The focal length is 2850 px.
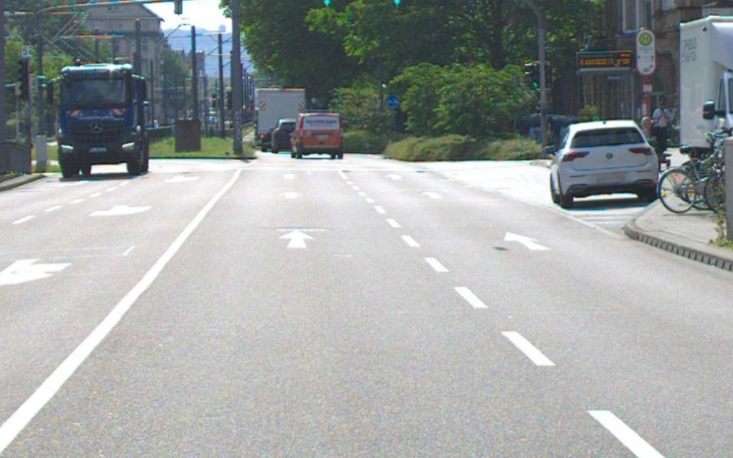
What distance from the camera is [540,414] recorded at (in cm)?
1558

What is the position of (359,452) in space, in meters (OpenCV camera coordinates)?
(-0.04, 1.06, 13.65)

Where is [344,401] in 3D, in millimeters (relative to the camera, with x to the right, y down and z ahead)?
(-129, 969, 16205)

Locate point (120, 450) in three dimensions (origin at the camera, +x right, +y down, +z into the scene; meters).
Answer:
(-1.17, 1.05, 13.62)

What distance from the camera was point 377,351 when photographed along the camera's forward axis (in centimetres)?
1998

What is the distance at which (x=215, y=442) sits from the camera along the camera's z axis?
1417 cm

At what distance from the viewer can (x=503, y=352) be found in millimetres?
19958

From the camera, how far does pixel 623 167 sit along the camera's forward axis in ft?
163

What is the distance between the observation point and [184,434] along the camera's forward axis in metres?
14.4

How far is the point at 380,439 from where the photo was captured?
14.2 m

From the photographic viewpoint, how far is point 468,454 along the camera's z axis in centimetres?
1361

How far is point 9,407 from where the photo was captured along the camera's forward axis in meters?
15.9
